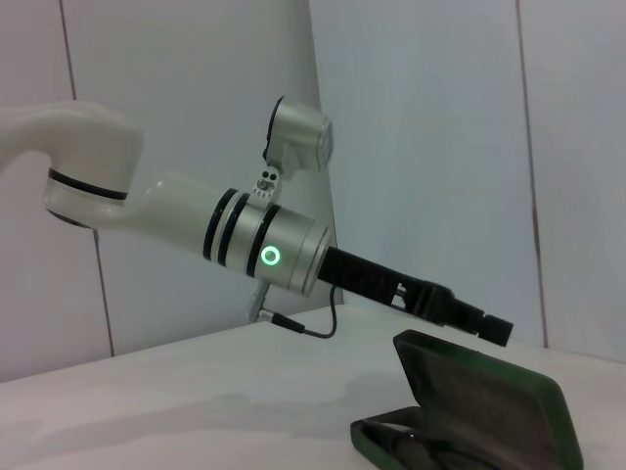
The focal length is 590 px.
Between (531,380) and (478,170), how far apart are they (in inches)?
13.92

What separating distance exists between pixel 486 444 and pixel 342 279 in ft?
0.459

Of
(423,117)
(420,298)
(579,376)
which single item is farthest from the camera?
(423,117)

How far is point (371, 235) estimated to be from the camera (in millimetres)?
850

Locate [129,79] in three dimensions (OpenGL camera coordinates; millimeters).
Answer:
(-247, 205, -778)

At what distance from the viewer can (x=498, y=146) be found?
0.627 meters

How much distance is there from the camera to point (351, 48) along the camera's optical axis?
822 millimetres

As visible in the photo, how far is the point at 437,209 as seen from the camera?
0.722m

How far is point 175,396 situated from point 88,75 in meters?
0.415

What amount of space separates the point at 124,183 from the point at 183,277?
1.485ft

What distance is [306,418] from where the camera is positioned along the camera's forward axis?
1.731ft

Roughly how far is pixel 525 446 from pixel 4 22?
0.704m

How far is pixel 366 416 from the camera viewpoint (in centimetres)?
51.9

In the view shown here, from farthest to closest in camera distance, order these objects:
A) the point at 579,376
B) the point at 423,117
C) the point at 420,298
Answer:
the point at 423,117, the point at 579,376, the point at 420,298

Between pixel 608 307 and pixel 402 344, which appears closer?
pixel 402 344

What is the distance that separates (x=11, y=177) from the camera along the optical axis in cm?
71.4

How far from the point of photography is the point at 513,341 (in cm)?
65.5

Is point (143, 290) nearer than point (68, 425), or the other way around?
point (68, 425)

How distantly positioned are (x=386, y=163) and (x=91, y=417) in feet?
1.533

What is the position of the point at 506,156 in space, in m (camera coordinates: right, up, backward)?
(0.194, 0.084, -0.620)

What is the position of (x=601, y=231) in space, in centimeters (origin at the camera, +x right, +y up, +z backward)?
(25.6, 0.5, -54.3)

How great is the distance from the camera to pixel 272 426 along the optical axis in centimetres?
51.7

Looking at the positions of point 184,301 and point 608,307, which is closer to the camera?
point 608,307
